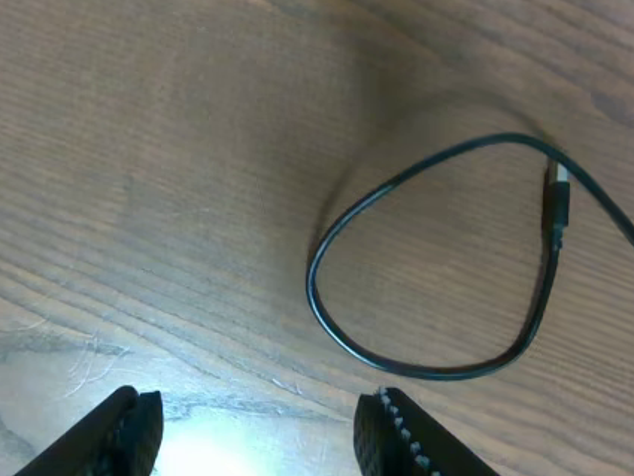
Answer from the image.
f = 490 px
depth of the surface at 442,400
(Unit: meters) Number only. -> 0.24
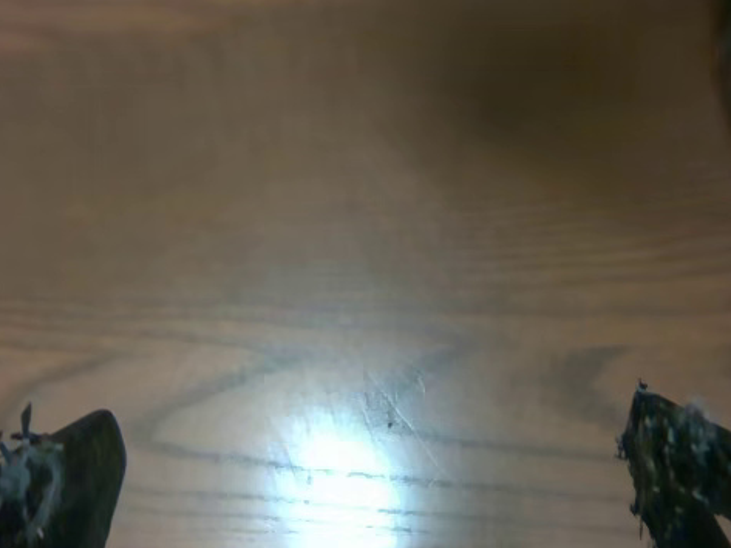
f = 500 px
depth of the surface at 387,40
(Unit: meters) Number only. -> 0.25
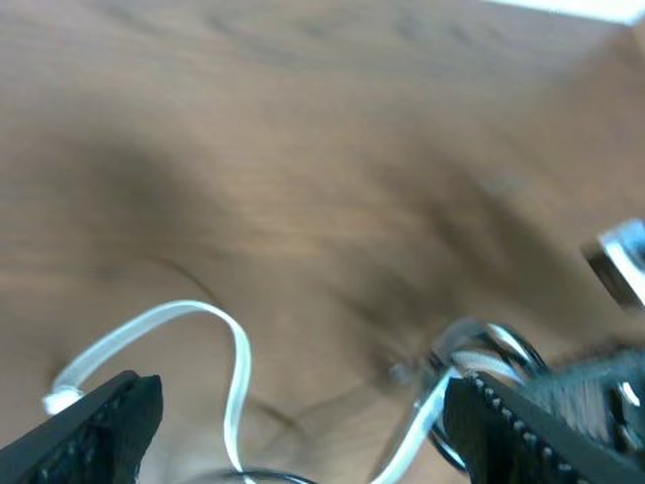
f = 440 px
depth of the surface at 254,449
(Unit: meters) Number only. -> 0.29
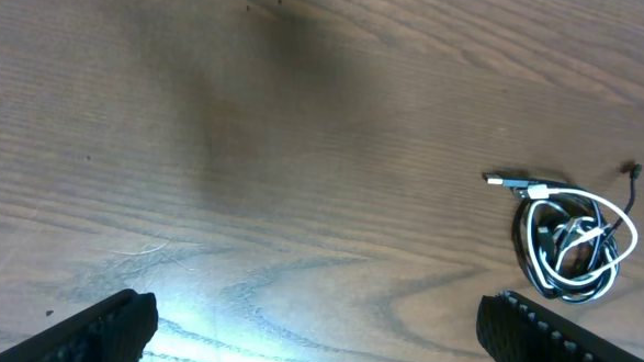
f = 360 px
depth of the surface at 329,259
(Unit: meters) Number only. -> 0.28
